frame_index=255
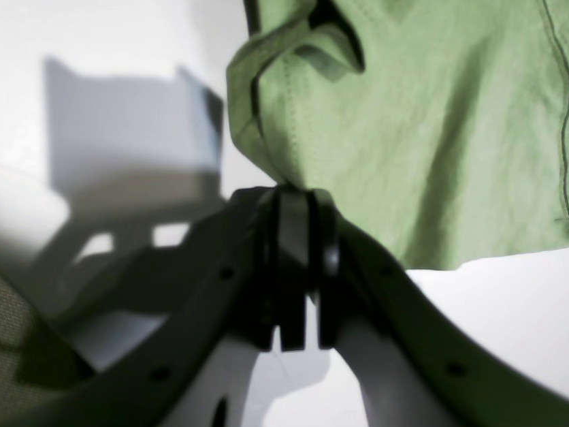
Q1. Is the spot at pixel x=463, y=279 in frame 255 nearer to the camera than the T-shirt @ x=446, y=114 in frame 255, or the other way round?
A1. The nearer one is the T-shirt @ x=446, y=114 in frame 255.

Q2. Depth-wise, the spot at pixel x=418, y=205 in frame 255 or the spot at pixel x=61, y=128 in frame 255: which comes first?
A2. The nearer one is the spot at pixel x=61, y=128 in frame 255.

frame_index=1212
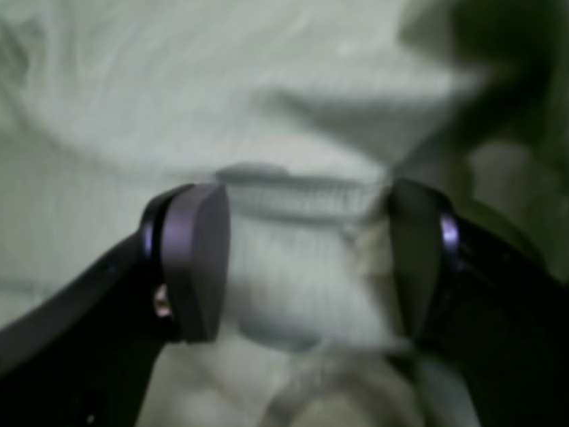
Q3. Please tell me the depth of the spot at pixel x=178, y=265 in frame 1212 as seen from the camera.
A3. Its depth is about 81 millimetres.

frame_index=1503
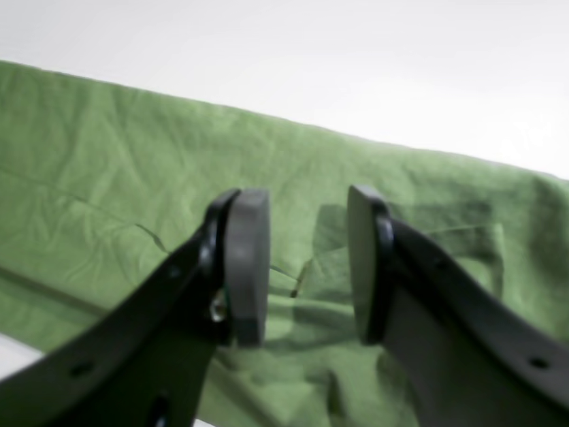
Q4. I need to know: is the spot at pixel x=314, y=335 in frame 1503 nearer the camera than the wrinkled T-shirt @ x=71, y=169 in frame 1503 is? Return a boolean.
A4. true

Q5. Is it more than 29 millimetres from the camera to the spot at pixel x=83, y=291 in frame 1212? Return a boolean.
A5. true

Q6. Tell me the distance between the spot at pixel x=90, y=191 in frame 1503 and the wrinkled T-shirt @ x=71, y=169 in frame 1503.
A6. 22 millimetres or so.

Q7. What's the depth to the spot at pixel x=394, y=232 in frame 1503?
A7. I'd say 90 millimetres.

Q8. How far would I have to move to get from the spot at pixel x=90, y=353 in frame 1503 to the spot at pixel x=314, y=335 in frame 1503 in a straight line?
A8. It's about 148 millimetres.

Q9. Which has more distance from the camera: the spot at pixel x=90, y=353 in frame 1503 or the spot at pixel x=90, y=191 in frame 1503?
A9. The spot at pixel x=90, y=191 in frame 1503 is the more distant one.

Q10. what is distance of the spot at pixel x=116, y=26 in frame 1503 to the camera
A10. The depth is 286 millimetres.

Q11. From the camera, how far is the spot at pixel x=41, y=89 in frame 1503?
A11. Around 270 millimetres.

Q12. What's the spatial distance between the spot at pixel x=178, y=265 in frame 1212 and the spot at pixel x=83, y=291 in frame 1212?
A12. That's roughly 18 millimetres.

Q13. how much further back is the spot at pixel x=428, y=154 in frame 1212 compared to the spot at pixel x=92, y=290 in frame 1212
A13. Looks like 39 millimetres.

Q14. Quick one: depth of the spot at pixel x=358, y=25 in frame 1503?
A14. It's roughly 251 millimetres from the lens.

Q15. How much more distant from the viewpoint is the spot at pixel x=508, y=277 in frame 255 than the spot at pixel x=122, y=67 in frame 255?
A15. That's about 98 millimetres.

